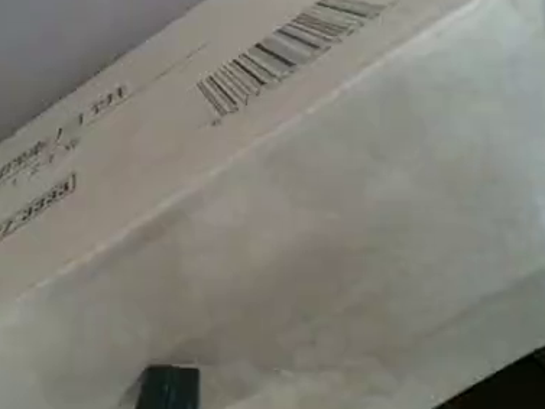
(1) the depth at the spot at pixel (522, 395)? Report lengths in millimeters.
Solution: Close to 267 mm.
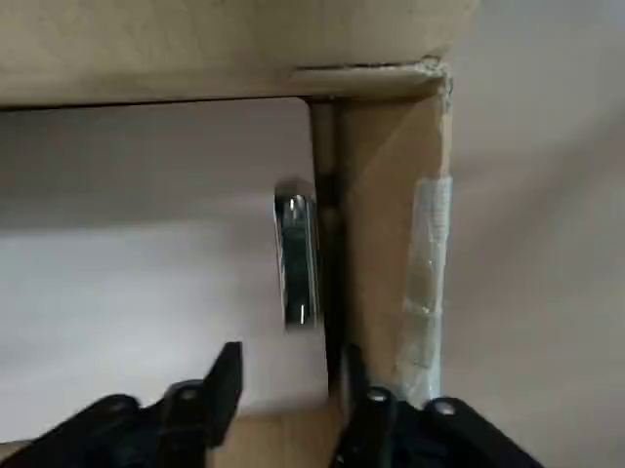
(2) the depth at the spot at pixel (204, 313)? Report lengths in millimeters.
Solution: Close to 307 mm.
